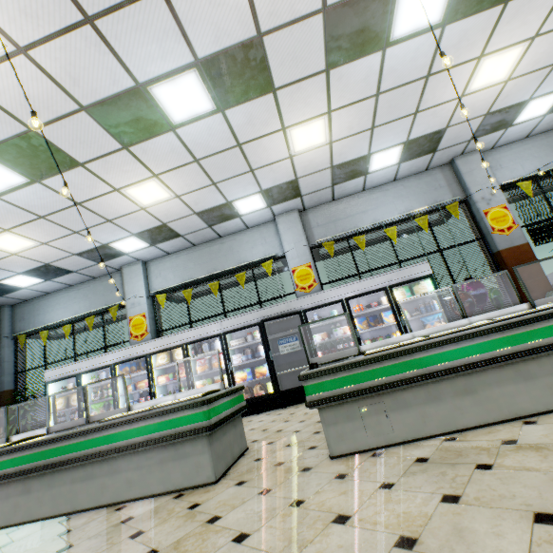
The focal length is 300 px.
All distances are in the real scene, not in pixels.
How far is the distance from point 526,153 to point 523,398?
839 centimetres

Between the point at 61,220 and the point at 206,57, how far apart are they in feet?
16.0

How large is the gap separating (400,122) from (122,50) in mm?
5198

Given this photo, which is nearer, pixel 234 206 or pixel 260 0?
pixel 260 0

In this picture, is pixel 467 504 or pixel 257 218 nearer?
pixel 467 504

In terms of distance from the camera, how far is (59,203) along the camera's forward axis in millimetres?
6099

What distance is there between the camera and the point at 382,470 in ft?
7.53

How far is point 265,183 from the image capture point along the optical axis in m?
7.23

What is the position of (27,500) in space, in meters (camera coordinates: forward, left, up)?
(3.31, 2.70, -2.42)

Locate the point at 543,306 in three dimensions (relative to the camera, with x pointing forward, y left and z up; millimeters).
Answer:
(2977, -2607, -289)

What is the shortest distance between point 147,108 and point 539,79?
24.8 ft

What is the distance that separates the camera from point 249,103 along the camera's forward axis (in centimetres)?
493

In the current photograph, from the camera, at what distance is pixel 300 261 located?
333 inches

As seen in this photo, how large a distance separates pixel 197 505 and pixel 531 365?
3.11 meters

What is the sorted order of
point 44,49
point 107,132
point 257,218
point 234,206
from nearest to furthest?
point 44,49
point 107,132
point 234,206
point 257,218

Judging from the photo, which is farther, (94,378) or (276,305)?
(94,378)

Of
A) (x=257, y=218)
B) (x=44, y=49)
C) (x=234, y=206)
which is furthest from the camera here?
(x=257, y=218)

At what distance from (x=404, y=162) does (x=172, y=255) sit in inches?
283

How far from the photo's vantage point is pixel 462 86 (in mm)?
5780

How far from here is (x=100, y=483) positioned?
10.5 feet

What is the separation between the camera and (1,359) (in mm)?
9693

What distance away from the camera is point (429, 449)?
246 centimetres

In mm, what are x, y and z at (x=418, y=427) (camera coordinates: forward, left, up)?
(2735, -1268, -1343)
